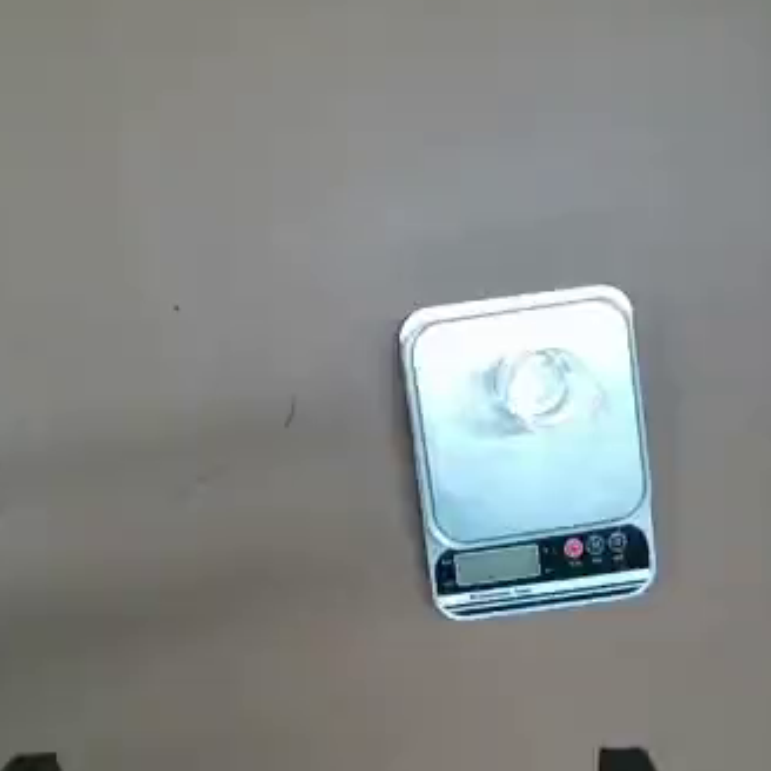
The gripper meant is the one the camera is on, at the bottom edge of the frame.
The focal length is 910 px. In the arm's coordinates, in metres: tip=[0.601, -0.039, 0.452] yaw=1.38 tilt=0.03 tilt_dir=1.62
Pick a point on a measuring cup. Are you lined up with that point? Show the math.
Measuring cup: pixel (539, 389)
Where the gripper would land: (358, 446)
Offset right in the picture ≈ 0.112 m
Offset up in the picture ≈ 0.038 m
Picture right, in the arm's axes = (cos(yaw), sin(yaw)) = (cos(1.38), sin(1.38)) = (0.190, 0.982)
Picture up, in the arm's axes = (-sin(yaw), cos(yaw)) = (-0.982, 0.190)
Move = offset right × picture right + offset up × picture up = 0.112 × (0.190, 0.982) + 0.038 × (-0.982, 0.190) = (-0.016, 0.117) m
Target = tip + move = (0.601, -0.039) + (-0.016, 0.117) = (0.585, 0.078) m
Distance to move = √((-0.016)² + 0.117²) = 0.118 m
Lined up (within 0.02 m)? 0.118 ≥ 0.02, so no
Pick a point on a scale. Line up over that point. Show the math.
Scale: pixel (490, 480)
Where the gripper would land: (358, 446)
Offset right in the picture ≈ 0.082 m
Offset up in the picture ≈ -0.019 m
Picture right, in the arm's axes = (cos(yaw), sin(yaw)) = (cos(1.38), sin(1.38)) = (0.190, 0.982)
Picture up, in the arm's axes = (-sin(yaw), cos(yaw)) = (-0.982, 0.190)
Move = offset right × picture right + offset up × picture up = 0.082 × (0.190, 0.982) + (-0.019) × (-0.982, 0.190) = (0.034, 0.077) m
Target = tip + move = (0.601, -0.039) + (0.034, 0.077) = (0.635, 0.038) m
Distance to move = √(0.034² + 0.077²) = 0.084 m
Lined up before moving (within 0.02 m)? 0.084 ≥ 0.02, so no
